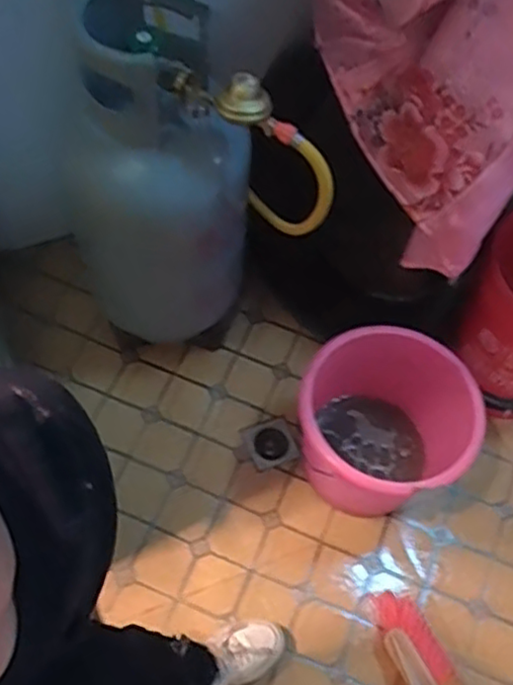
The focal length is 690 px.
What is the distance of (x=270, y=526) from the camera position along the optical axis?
1388 millimetres

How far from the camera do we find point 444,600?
133.6 cm

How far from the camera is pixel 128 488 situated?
1350 mm

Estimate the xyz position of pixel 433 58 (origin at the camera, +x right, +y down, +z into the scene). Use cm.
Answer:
(26.3, -42.2, 105.3)

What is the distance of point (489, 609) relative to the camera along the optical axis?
1.33 m

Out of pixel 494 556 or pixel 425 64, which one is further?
pixel 494 556

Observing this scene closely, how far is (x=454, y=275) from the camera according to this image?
122.7 centimetres

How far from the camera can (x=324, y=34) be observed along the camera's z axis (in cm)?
118.6

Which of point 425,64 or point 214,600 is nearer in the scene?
point 425,64

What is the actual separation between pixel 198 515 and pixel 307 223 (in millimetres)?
616

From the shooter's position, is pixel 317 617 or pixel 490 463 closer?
pixel 317 617

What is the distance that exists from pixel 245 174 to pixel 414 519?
77.1 centimetres

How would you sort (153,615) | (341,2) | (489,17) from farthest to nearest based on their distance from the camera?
1. (153,615)
2. (341,2)
3. (489,17)

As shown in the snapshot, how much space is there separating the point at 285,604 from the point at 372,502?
0.27 m

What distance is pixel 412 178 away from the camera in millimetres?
1192

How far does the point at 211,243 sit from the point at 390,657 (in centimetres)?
82.9

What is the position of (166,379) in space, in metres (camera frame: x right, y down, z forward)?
(-0.205, 0.084, 1.559)

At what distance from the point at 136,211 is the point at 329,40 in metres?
0.49

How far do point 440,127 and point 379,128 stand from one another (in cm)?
12.6

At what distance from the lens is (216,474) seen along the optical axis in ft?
4.72

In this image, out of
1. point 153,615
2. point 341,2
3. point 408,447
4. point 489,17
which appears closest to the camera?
point 489,17

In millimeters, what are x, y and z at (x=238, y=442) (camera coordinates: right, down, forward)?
(-39, 216, 1479)

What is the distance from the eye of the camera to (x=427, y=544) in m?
1.40
